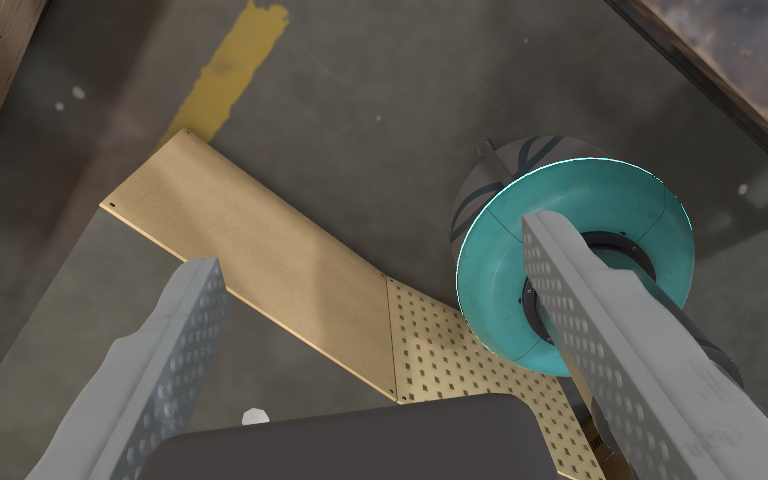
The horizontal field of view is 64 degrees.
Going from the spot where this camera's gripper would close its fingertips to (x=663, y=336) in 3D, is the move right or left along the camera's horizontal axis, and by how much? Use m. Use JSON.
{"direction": "right", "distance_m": 0.051}

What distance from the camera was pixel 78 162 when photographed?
1.20 metres

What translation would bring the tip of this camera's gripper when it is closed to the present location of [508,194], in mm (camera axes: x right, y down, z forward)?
(181, -71, 720)

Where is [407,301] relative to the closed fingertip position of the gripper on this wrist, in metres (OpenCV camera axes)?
(0.051, 0.120, 1.100)

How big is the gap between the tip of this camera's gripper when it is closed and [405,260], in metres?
1.15

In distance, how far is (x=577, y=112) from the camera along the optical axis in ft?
3.94

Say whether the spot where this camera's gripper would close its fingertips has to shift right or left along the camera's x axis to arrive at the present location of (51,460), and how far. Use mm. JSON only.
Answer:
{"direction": "left", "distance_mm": 50}

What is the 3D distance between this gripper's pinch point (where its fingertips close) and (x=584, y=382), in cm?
60.4

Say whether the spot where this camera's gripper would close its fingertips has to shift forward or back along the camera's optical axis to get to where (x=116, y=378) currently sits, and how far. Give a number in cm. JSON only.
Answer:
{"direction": "back", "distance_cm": 5.2}

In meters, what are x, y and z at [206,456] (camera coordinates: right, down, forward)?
(-0.013, 0.016, 0.047)

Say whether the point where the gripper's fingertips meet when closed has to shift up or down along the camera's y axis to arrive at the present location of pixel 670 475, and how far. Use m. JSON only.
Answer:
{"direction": "down", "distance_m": 0.026}

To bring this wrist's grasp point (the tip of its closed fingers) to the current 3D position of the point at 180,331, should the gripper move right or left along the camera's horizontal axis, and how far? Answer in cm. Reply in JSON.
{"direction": "left", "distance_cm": 4.0}

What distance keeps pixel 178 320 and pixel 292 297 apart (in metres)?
0.83

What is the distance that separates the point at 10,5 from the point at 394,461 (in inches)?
40.74

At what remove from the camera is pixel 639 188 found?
86.3 centimetres

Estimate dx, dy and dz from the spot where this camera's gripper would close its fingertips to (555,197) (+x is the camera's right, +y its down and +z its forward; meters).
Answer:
(0.239, -0.065, 0.685)

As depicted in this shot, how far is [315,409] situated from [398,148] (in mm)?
532

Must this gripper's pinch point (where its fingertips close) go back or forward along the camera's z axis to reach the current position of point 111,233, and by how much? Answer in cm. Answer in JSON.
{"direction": "forward", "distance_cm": 64.8}

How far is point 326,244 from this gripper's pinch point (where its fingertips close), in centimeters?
106.3

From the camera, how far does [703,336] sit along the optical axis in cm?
67.0
